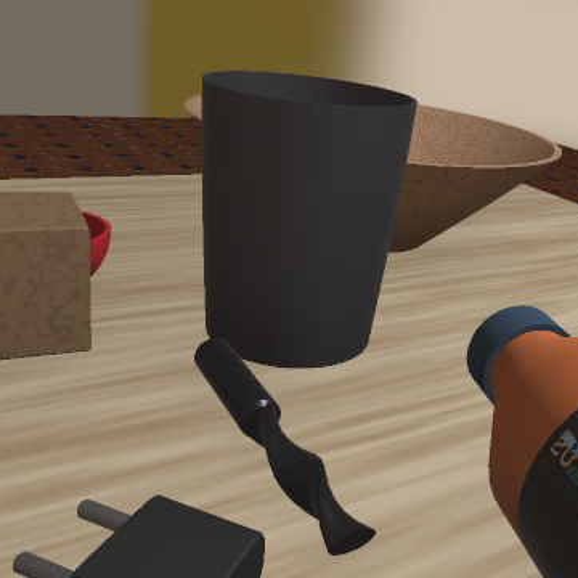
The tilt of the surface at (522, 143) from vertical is 43 deg.
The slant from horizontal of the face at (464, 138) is 45 deg.
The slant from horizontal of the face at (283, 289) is 86 deg.
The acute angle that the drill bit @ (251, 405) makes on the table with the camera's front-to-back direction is 27 deg.
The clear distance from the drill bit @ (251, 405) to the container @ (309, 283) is 0.8 cm.
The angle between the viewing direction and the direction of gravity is 68 deg.
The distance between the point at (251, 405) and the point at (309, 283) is 5.1 cm.
